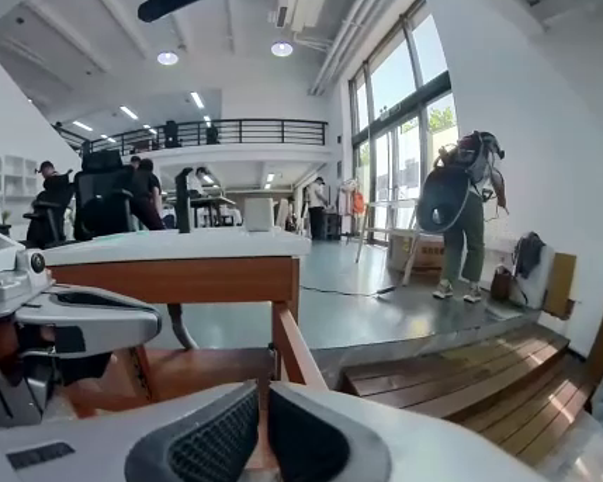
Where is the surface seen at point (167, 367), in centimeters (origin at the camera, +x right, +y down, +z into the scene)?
(-37.8, 36.1, 46.2)

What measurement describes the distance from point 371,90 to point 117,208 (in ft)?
20.02

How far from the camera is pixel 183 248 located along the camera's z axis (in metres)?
0.30

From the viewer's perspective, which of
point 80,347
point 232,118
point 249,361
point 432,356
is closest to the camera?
point 80,347

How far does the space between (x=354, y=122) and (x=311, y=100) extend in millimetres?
2059

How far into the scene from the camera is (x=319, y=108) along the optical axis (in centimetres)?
715.2

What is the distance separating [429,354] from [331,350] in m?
0.57

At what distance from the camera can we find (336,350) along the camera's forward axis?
866mm

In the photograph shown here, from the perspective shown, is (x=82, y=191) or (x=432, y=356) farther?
(x=82, y=191)

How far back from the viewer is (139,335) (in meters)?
0.12

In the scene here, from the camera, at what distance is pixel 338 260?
10.319ft

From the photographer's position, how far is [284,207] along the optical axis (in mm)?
3361

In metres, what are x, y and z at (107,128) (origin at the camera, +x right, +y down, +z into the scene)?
(-6.786, -4.489, 5.464)

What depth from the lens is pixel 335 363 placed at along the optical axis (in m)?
0.87

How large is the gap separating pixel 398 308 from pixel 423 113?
3722 mm

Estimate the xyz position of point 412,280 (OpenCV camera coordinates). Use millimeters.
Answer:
(1166, 380, 2114)

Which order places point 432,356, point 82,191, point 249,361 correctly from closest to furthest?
1. point 249,361
2. point 432,356
3. point 82,191

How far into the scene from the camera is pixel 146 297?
288mm

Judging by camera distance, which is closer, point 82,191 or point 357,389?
point 357,389

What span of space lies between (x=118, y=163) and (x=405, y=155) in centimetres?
460.1

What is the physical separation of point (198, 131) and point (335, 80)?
15.522ft

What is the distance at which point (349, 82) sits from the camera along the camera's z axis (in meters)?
6.04

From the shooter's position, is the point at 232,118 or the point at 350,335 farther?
the point at 232,118
